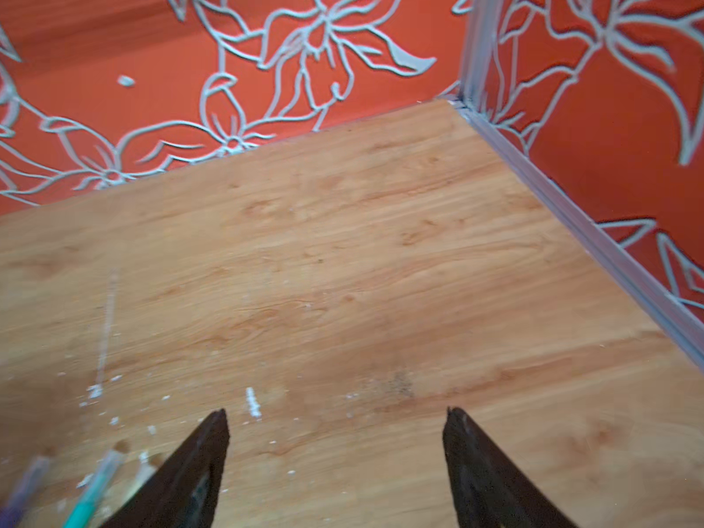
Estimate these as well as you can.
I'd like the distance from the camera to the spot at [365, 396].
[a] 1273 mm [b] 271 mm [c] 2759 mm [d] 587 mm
b
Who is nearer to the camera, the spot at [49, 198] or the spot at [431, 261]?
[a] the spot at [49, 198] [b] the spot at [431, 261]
b
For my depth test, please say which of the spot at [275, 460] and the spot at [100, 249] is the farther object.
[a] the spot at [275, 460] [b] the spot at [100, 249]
b
